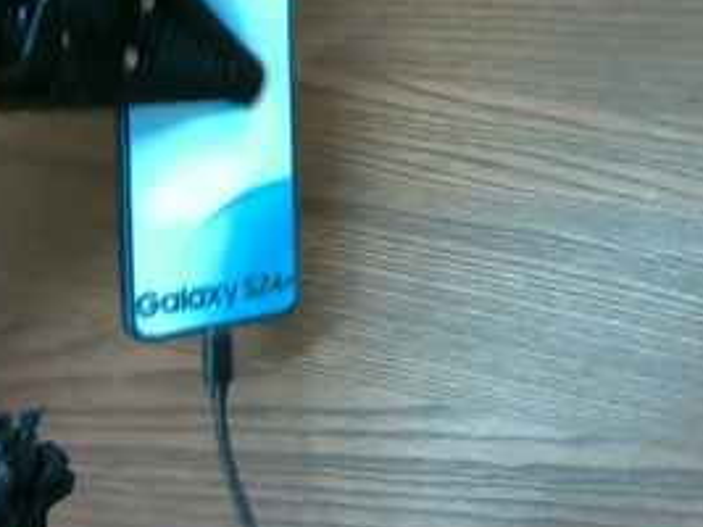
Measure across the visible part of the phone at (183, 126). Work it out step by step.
Actual size ≈ 6.6 cm
Opposite edges: (118, 128), (292, 125)
Apparent size = √((292 - 118)² + (128 - 125)²) = 174 px
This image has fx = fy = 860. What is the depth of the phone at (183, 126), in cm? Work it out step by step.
Distance = focal length × actual size / apparent size = 860 × 6.6 / 174 = 32.6 cm
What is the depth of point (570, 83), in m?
0.46
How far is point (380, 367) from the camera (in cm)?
42.0
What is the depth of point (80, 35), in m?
0.26
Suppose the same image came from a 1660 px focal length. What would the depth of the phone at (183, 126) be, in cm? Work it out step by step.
Distance = focal length × actual size / apparent size = 1660 × 6.6 / 174 = 63.0 cm
